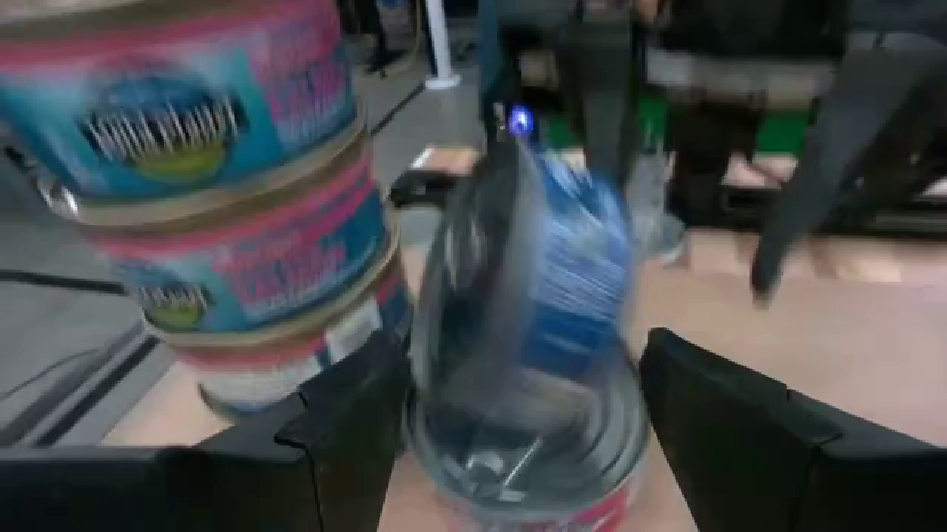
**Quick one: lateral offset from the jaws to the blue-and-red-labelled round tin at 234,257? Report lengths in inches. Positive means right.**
-2.7

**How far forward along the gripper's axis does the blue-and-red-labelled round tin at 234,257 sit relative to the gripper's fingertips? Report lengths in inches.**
0.5

